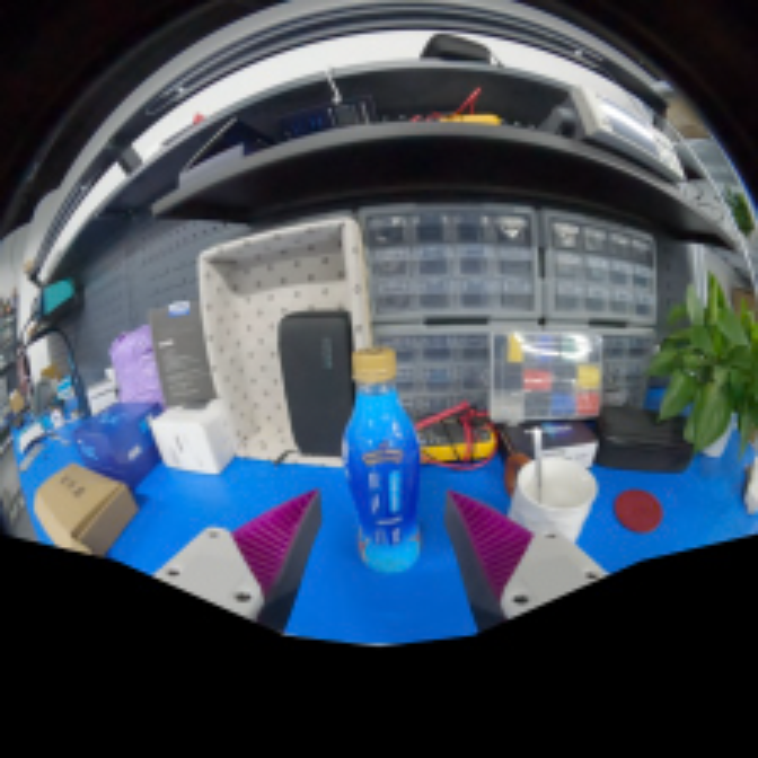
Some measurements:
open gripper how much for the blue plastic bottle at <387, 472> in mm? Approximately 53 mm
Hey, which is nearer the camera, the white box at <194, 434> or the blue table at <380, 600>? The blue table
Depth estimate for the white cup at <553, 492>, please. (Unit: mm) Approximately 231 mm
